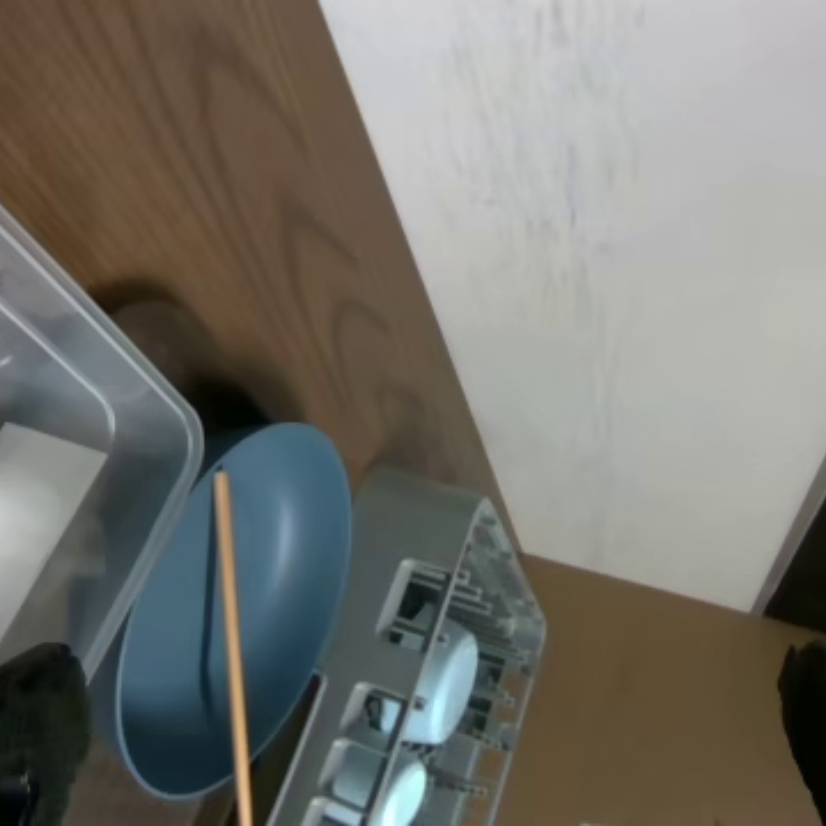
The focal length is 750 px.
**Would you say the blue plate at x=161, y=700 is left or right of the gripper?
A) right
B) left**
B)

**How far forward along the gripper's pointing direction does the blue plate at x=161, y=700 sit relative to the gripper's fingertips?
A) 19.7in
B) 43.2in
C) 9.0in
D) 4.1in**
C)

